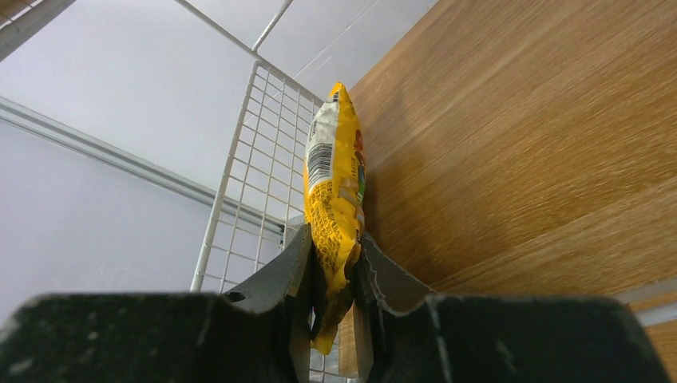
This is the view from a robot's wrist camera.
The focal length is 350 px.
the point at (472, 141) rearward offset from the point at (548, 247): 1.6 in
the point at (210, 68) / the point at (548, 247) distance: 17.5 in
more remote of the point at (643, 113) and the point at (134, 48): the point at (134, 48)
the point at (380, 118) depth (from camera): 8.0 in
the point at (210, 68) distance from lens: 17.4 in
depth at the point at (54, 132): 24.4 in
